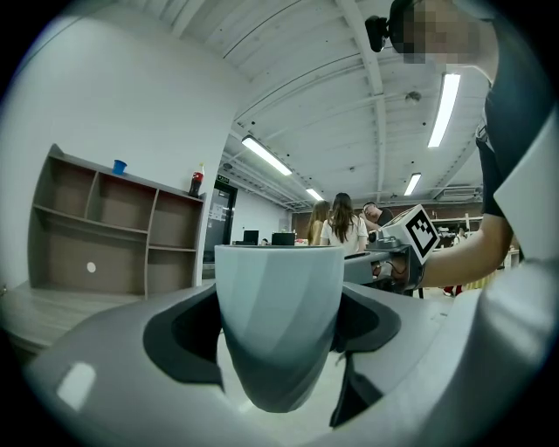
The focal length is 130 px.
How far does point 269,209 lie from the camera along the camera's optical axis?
5.05 meters

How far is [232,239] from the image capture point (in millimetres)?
3779

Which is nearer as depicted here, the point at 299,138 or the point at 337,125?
the point at 337,125

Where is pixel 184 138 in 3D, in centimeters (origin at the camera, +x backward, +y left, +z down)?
(-67.0, 61.8, -54.3)

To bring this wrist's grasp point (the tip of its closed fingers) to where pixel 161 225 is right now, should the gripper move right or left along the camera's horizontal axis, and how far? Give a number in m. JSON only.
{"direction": "left", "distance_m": 0.663}

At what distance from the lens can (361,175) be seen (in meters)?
3.07

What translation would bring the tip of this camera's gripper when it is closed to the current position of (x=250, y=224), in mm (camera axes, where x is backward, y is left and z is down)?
(-4184, 967, 69)

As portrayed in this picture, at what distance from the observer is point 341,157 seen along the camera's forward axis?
2.53 meters

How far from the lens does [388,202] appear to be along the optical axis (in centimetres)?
394.3

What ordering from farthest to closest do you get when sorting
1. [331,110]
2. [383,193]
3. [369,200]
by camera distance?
[369,200], [383,193], [331,110]

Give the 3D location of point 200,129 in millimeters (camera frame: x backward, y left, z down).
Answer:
(-750, 564, -656)

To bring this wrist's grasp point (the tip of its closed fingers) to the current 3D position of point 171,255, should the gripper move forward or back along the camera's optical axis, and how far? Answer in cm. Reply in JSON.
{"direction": "forward", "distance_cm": 51.6}

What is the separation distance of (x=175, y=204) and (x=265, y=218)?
13.789 ft

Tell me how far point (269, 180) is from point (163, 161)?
10.654 feet

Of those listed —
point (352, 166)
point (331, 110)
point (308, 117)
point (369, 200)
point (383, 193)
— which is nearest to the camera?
point (331, 110)

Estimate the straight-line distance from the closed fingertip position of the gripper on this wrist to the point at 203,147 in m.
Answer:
1.04

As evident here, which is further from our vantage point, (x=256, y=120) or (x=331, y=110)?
(x=256, y=120)

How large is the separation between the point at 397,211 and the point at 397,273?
17.698 feet

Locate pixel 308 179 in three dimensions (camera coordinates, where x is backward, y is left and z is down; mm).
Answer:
(-3663, -851, -1208)

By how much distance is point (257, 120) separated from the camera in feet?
6.00

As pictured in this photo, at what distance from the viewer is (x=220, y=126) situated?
880mm

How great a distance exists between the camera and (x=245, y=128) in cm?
200.9

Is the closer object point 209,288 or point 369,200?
point 209,288

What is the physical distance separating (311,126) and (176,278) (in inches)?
99.94

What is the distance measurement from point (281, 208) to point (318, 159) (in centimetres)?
282.1

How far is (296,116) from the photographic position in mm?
1716

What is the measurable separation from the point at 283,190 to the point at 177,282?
3980 mm
